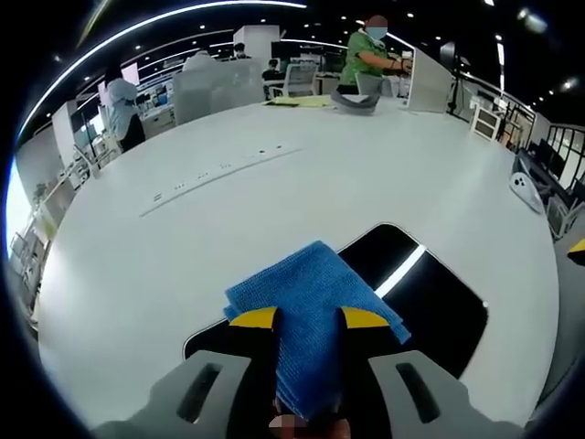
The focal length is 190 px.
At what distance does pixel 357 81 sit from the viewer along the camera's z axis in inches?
41.95

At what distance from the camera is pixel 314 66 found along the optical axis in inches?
76.16

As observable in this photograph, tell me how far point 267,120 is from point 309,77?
7.541ft

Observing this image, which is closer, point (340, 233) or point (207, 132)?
point (340, 233)

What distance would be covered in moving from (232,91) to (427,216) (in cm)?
94.2

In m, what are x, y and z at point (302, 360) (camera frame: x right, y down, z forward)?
(-0.001, 0.078, 0.090)

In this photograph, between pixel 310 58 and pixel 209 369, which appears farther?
pixel 310 58

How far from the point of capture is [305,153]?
1.065 ft

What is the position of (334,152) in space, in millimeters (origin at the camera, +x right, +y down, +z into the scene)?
(55, -127, 327)

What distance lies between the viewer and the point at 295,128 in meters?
0.429

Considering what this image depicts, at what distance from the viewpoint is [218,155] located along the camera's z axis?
1.117ft

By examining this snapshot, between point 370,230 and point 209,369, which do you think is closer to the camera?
point 209,369

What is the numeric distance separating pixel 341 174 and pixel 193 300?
0.805 feet

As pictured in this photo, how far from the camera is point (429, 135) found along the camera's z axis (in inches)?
18.10

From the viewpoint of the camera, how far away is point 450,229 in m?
0.192

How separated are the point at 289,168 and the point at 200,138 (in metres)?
0.334

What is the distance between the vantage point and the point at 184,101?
24.63 inches
